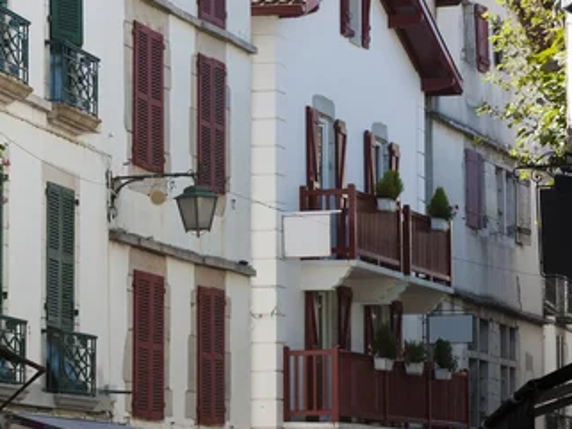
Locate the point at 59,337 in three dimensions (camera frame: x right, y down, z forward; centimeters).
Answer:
(-225, 122, 2480)

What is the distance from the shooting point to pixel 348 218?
33970 millimetres

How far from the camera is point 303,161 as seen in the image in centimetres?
3421

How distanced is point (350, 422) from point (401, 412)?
2571 millimetres

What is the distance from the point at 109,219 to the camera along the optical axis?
87.6 ft

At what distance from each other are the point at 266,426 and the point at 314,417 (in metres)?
0.83

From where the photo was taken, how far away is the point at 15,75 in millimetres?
23244

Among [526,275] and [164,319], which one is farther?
[526,275]

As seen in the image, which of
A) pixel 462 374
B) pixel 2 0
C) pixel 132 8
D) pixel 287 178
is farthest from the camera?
pixel 462 374

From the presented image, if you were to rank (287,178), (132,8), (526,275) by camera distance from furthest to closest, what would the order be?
(526,275)
(287,178)
(132,8)

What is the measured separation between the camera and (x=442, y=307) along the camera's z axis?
135 feet

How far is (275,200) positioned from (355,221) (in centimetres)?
159

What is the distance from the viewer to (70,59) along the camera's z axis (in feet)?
82.4

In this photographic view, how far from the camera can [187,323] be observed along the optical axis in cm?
2957

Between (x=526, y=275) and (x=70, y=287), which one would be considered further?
(x=526, y=275)

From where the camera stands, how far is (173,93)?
96.0 feet

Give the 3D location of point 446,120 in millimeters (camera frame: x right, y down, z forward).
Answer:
(2715, -1599, 42064)

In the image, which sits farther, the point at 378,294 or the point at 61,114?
the point at 378,294

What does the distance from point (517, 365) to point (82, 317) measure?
20.9 meters

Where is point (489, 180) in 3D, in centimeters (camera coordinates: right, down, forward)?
(365, -61, 4461)

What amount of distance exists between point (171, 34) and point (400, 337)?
419 inches

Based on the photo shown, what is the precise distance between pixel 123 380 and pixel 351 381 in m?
7.73

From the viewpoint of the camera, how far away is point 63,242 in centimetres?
2509
